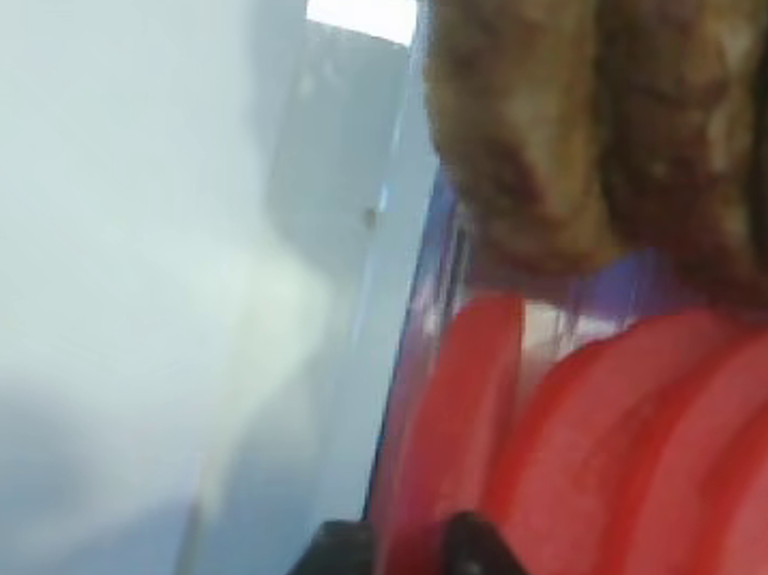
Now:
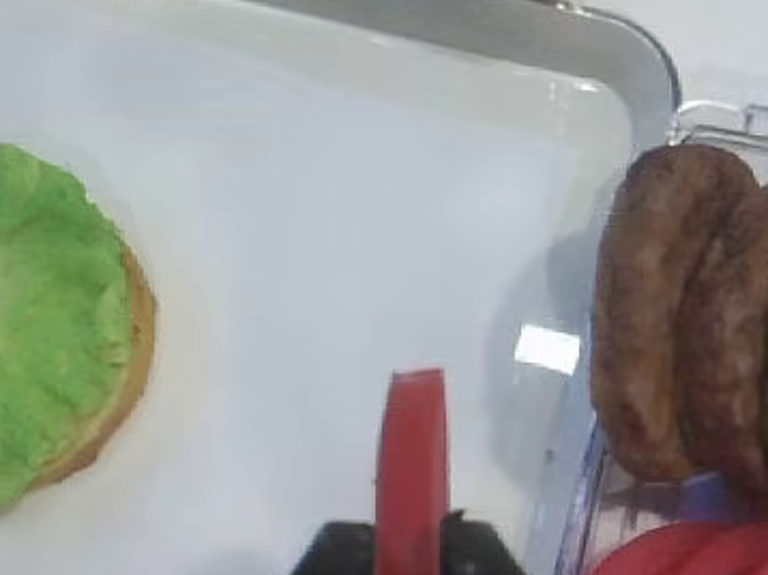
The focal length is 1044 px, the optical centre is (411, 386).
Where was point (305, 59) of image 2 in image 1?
out of view
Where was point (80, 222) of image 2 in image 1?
out of view
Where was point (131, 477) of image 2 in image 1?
out of view
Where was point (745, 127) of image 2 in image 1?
out of view
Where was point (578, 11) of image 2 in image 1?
out of view
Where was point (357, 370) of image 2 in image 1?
[12, 77]
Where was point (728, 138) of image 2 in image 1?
out of view
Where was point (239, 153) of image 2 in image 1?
out of view
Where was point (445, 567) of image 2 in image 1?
on the gripper
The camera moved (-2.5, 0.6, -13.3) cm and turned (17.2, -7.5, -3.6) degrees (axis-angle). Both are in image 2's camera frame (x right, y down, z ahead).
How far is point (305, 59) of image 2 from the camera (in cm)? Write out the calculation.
Same point in image 1: out of view, so can't triangulate
Depth by eye ≈ 35.0 cm
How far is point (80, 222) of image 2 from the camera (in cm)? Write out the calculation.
Same point in image 1: out of view, so can't triangulate
Depth by eye ≈ 32.2 cm
